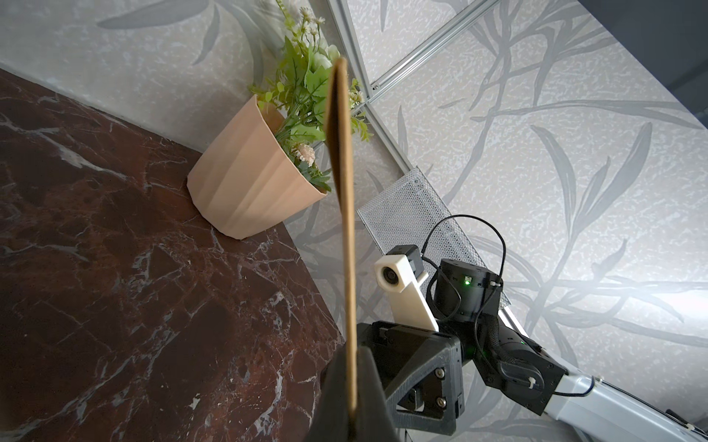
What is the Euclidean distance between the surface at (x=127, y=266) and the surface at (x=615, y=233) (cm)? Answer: It's about 92.0 centimeters.
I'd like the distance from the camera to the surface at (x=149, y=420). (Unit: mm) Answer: Estimated at 220 millimeters.
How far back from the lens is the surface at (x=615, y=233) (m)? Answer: 0.581 meters or so.
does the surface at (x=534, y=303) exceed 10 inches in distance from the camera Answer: yes
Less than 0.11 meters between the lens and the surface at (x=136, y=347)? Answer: no
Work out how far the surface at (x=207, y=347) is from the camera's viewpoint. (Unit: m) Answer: Looks like 0.303 meters.
